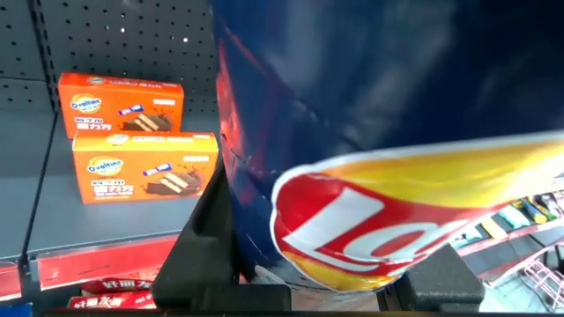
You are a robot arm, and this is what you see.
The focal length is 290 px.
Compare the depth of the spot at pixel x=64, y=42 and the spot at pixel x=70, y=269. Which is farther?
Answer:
spot at pixel x=64, y=42
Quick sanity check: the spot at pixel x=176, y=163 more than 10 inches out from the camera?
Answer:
Yes
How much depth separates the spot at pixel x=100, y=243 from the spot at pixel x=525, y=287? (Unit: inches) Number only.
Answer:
46.5
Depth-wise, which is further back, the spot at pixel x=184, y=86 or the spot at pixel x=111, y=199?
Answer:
spot at pixel x=184, y=86
